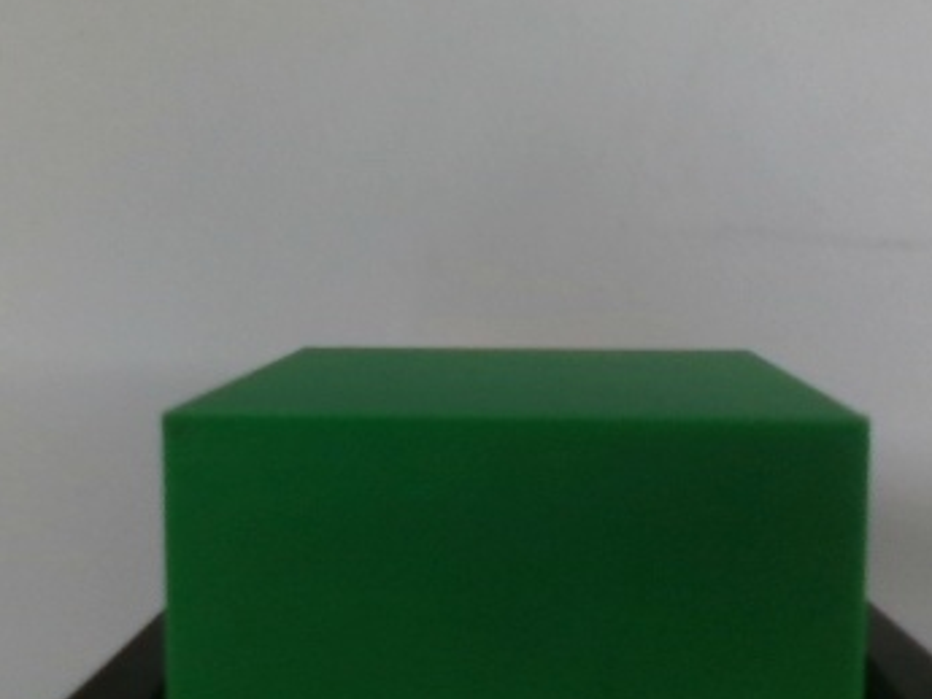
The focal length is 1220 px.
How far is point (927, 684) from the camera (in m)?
0.094
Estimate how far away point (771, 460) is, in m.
0.095
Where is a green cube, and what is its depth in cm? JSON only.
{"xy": [517, 600], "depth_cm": 9.5}
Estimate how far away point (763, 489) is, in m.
0.095
